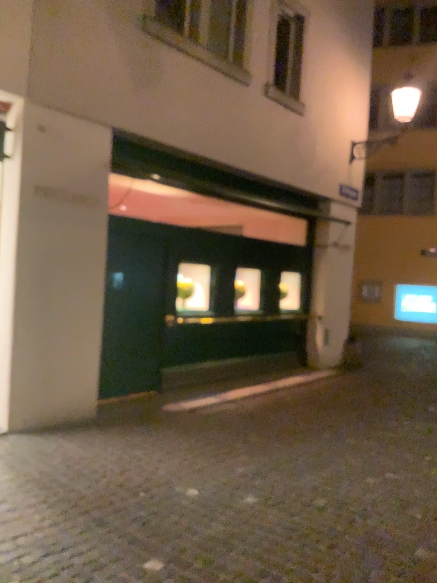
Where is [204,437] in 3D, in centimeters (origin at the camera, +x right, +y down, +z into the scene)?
(-12, 149, 482)

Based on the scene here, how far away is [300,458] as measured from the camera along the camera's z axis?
14.3 feet

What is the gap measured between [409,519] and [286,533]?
2.98 feet

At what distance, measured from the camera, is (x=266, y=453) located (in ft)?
14.6

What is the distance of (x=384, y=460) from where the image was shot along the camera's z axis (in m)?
4.34

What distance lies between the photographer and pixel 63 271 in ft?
16.0

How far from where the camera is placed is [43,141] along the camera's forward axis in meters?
4.84

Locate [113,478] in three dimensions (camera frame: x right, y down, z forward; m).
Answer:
(-0.80, 1.48, 3.78)

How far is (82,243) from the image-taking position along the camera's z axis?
500 cm

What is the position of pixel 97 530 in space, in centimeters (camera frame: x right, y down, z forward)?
(-73, 150, 302)

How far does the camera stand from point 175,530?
303 cm

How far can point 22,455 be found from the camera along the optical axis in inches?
161

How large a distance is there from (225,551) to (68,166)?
3748 mm

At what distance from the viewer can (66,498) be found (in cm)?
342
